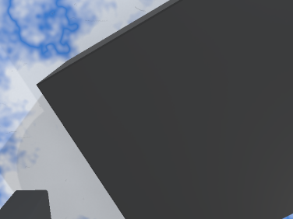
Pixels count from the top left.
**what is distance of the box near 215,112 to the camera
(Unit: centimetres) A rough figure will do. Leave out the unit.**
19

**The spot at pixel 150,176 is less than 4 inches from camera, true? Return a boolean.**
False

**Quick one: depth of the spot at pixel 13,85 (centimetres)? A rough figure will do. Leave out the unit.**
26

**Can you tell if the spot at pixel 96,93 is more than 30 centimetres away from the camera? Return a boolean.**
False

